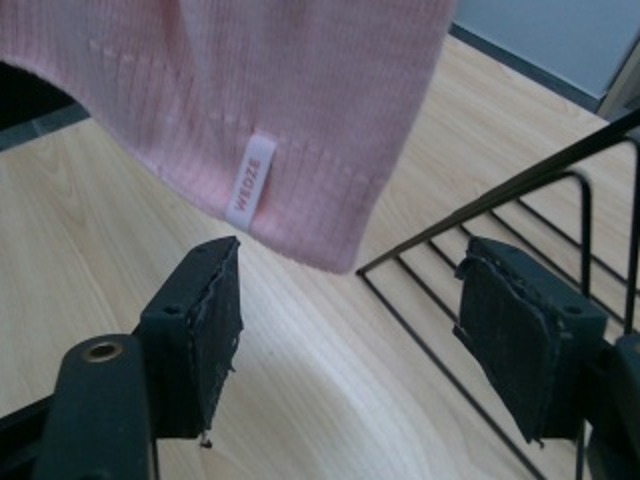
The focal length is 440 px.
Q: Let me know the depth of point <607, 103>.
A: Approx. 130.8 centimeters.
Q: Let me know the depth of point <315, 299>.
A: Approx. 31.6 centimeters.
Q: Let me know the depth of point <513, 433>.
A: Approx. 26.0 centimeters.
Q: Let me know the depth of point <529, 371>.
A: Approx. 7.6 centimeters.
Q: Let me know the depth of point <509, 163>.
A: Approx. 40.2 centimeters.
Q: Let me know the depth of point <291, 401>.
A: Approx. 27.1 centimeters.
